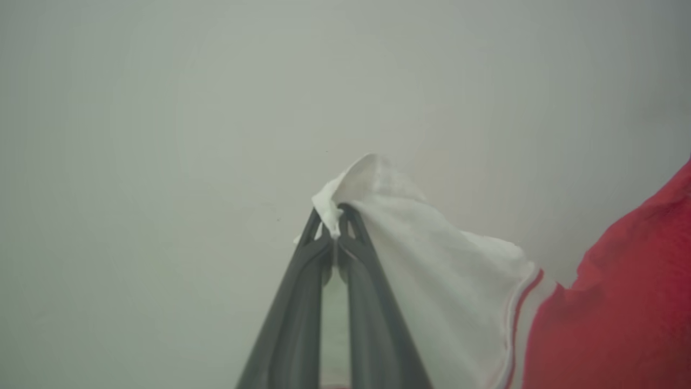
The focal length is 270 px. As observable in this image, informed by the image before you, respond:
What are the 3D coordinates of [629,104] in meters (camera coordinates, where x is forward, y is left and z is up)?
(0.468, -0.533, 0.153)

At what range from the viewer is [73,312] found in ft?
1.00

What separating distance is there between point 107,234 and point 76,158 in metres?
0.11

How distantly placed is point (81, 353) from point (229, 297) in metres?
0.19

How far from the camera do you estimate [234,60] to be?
1.179 feet

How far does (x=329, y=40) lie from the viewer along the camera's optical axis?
1.238ft

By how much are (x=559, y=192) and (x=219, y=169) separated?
48.8 centimetres

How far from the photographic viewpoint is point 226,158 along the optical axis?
13.61 inches

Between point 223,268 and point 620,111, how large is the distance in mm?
723

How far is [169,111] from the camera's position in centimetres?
34.5

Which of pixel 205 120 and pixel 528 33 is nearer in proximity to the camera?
pixel 205 120

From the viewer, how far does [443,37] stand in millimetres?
397

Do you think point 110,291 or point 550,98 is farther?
point 550,98

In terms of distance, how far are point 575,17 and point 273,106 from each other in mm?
528

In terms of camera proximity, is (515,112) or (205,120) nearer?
(205,120)

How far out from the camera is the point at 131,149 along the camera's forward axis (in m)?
0.33

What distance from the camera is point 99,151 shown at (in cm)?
32.9

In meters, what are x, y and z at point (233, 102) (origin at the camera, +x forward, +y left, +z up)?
(0.354, 0.152, 0.112)

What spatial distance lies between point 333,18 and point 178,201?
335 millimetres

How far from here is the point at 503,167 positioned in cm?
38.4

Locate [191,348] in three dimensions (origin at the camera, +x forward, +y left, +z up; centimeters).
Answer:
(31.6, 19.2, -20.2)
